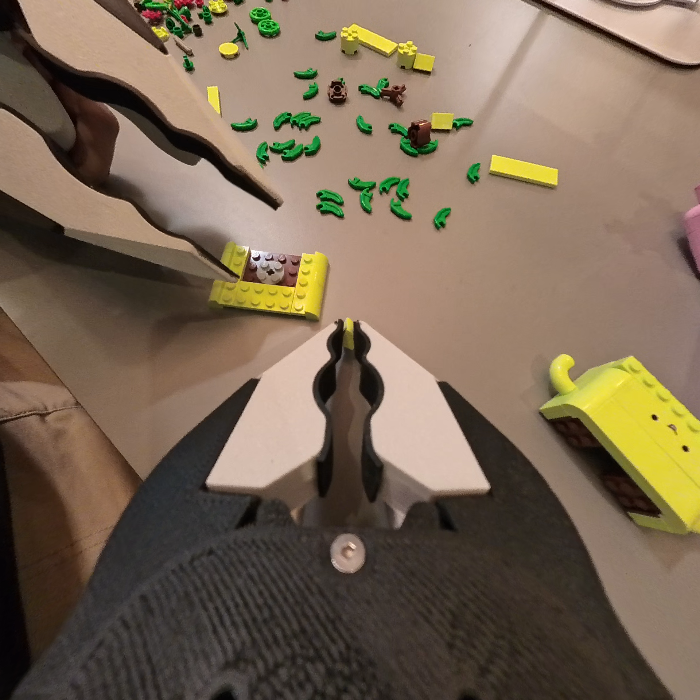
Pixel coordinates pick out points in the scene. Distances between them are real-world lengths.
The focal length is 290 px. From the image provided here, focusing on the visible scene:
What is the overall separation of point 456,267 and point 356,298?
0.068m

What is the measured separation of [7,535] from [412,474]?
18.4 centimetres

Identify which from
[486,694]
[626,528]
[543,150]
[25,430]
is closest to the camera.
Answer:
[486,694]

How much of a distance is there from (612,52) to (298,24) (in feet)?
0.958

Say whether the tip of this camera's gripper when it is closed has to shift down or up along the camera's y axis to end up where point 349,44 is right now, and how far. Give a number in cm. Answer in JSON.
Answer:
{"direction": "up", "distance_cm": 24.5}

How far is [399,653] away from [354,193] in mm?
222

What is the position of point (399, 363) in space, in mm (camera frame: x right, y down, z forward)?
(17, 5, 103)

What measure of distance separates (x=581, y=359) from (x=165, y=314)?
24.0 cm

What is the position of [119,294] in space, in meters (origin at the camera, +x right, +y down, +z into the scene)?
(-0.134, -0.032, 0.171)

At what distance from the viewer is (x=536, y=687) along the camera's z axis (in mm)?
37

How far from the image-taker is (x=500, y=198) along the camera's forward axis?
0.208 m

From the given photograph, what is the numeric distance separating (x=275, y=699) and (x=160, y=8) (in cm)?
43.6

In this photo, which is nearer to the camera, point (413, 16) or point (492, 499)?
point (492, 499)

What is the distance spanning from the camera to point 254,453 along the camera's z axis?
7.1 centimetres

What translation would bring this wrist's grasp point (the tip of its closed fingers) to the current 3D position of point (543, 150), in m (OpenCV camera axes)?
(0.149, -0.139, 0.073)

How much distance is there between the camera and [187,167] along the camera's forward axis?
0.205 metres

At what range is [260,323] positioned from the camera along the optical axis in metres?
0.168

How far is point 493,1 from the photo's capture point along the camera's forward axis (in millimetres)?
294

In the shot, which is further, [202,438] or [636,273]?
[636,273]

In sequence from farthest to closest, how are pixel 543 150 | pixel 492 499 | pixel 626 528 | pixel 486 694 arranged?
pixel 543 150 → pixel 626 528 → pixel 492 499 → pixel 486 694

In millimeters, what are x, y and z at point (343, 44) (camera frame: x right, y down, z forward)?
(-5, -260, 250)

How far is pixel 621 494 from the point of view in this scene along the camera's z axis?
140 mm

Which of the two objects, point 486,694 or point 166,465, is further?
point 166,465

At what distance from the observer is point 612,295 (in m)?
0.184

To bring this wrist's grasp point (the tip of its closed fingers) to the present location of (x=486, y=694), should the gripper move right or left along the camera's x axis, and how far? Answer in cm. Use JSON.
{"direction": "right", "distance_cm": 1.7}

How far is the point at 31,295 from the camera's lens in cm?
16.8

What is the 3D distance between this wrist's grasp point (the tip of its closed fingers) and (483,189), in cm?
15.0
